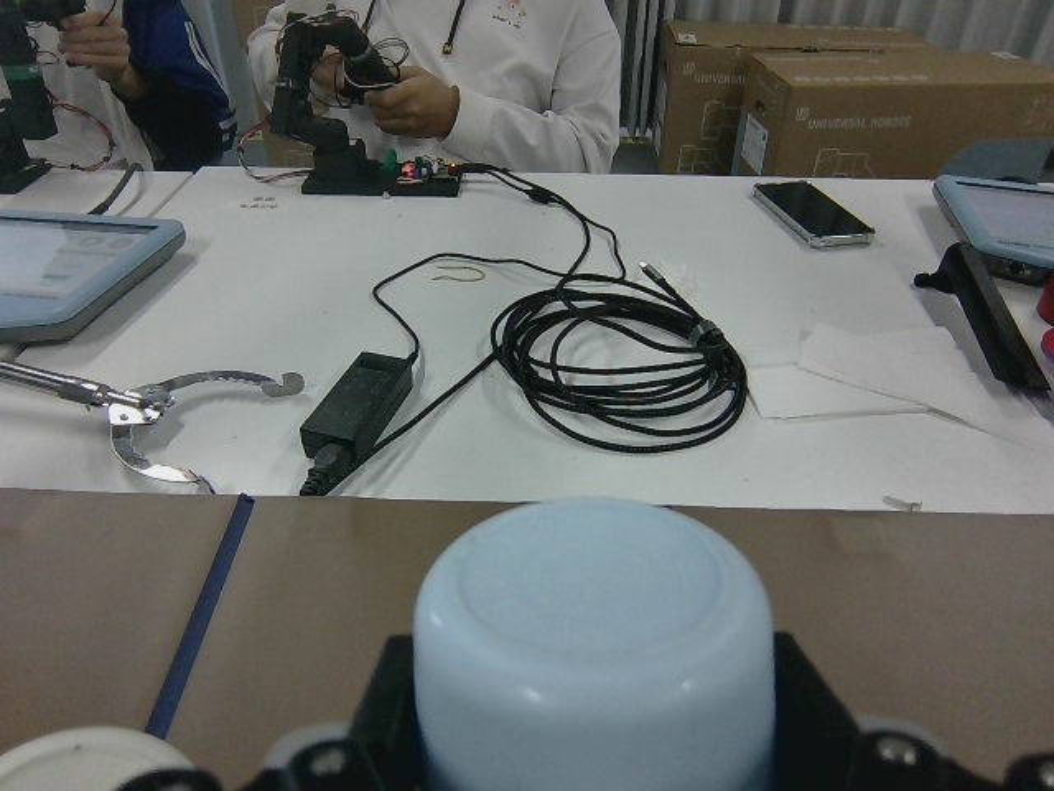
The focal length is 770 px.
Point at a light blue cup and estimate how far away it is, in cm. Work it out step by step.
Pixel: (595, 633)
Opposite edges: (415, 645), (771, 645)
Apparent span = 771 - 415 = 356 px
True span: about 5.5 cm
Depth = focal length * true span / apparent span = 770 * 5.5 / 356 = 11.9 cm
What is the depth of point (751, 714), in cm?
11.2
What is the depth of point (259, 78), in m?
1.313
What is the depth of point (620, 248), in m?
0.856
